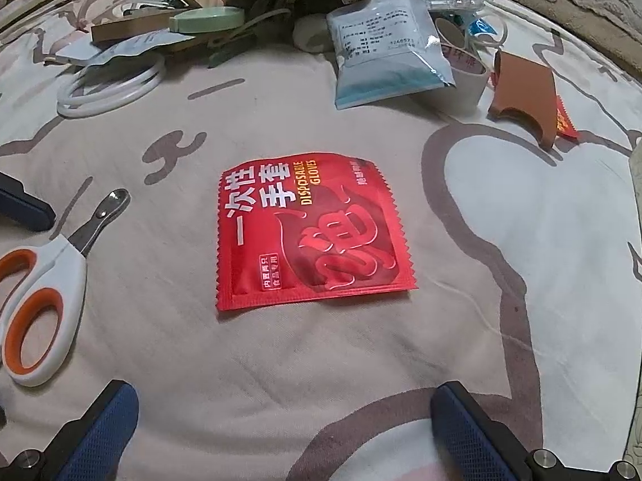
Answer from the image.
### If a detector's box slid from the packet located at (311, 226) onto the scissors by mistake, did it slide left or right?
Left

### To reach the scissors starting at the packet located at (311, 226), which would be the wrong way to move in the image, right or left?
Right

